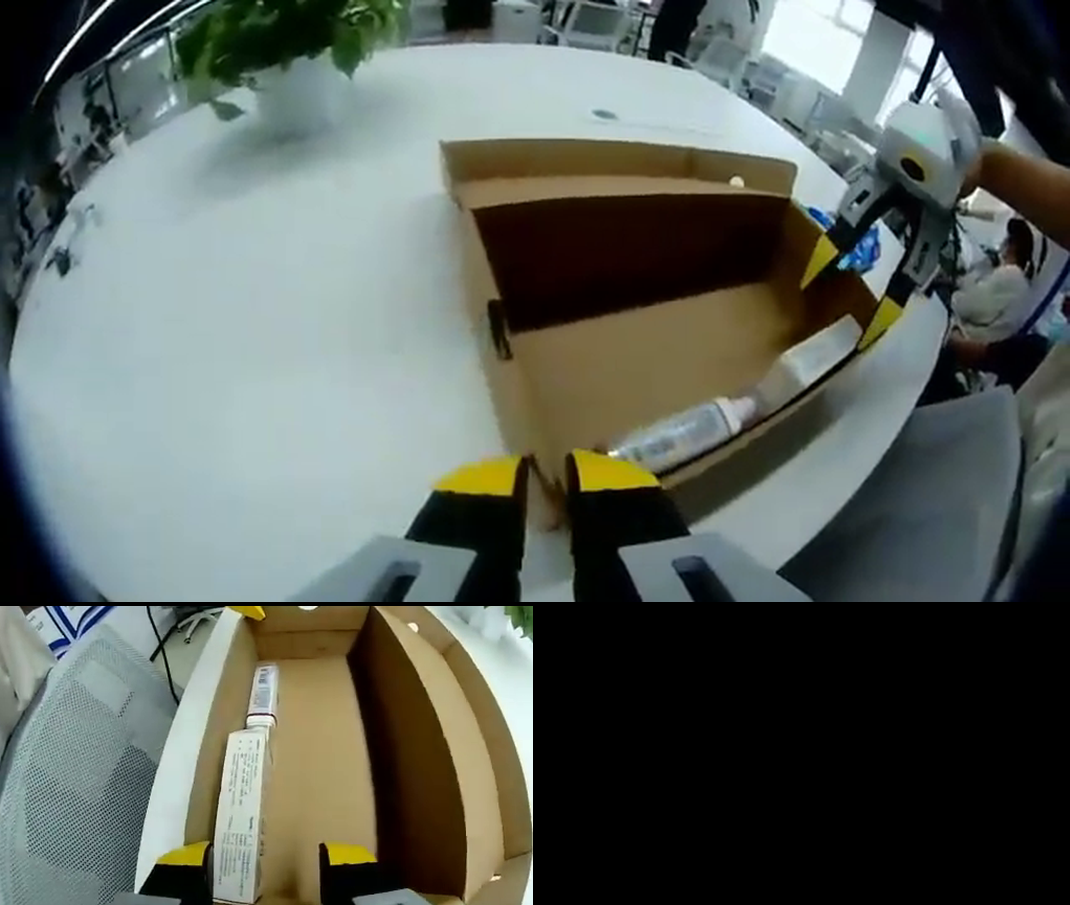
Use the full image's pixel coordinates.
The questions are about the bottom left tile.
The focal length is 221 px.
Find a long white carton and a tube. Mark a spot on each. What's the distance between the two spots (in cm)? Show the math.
Long white carton: at (239, 815), depth: about 12.9 cm
Tube: at (263, 692), depth: about 22.3 cm
Difference in the image plane: about 10.0 cm
Depth difference = 22.3 - 12.9 = 9.4 cm
Total distance = sqrt(difference in the image plane^2 + depth difference^2) = sqrt(10.0^2 + 9.4^2) = 13.7 cm
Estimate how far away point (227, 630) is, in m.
0.360
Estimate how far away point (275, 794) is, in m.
0.196
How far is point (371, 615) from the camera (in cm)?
19.8
